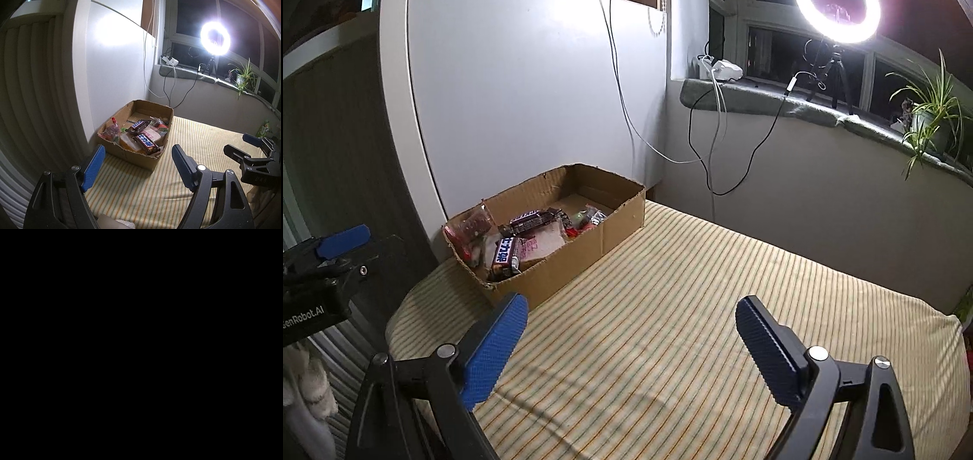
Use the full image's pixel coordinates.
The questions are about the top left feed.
Operator: the depth at the spot at pixel column 73, row 93? No need to be exact.
Robot: 176 millimeters.
Operator: What's the 3D distance the open cardboard box at column 138, row 157 to the spot at pixel column 102, row 78? No need to be exact.
Robot: 210 millimeters.
Operator: Is it the open cardboard box at column 138, row 157 or the spot at pixel column 178, row 120 that's farther from the camera?
Robot: The spot at pixel column 178, row 120.
